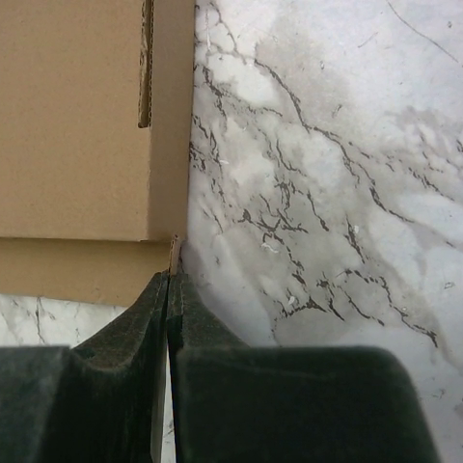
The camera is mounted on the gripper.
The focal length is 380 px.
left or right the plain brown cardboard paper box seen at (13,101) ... left
